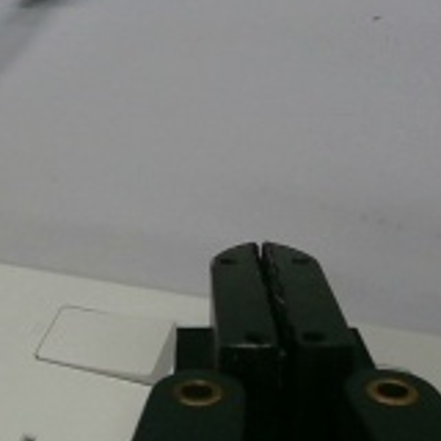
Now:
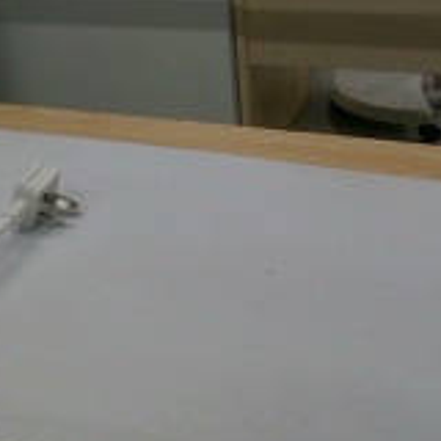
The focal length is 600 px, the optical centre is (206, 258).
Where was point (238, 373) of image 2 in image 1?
[344, 150]
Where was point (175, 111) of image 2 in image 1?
out of view
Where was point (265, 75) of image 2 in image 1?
out of view
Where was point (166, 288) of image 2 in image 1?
[227, 50]
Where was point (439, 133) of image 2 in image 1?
out of view
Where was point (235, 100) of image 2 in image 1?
out of view
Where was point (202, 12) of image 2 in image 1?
out of view
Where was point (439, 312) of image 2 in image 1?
out of view
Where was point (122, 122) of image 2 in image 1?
out of view
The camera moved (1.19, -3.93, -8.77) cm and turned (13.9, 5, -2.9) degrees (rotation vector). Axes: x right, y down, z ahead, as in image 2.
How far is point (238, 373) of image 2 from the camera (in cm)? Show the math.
Match in image 1: (344, 150)
Lens distortion: small
Corrected for the turn = (344, 150) rotated by (-13.9, -5, 2.9) degrees = (290, 303)
Shift in y = 303 - 373 = -70 px
Pixels from centre = 303 - 258 = 45 px
Depth = (focal length * move down - pixels from centre * move ahead) / shift = (600 * (-3.93) - 45 * (-8.77)) / (-70) = (-2358 - (-394.65)) / (-70) = -1963.35 / (-70) = 28.0 cm
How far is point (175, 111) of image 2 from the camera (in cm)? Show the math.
Match in image 1: out of view, so can't triangulate
Depth ≈ 157.7 cm
